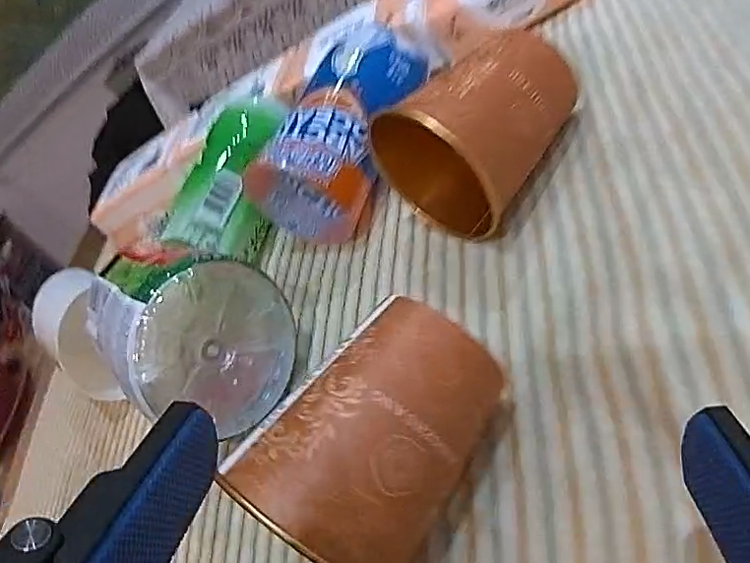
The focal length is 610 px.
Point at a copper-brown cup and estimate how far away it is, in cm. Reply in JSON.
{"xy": [353, 469], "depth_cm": 16.0}
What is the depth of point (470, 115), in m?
0.238
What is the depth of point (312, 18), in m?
1.065
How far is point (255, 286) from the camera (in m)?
0.256
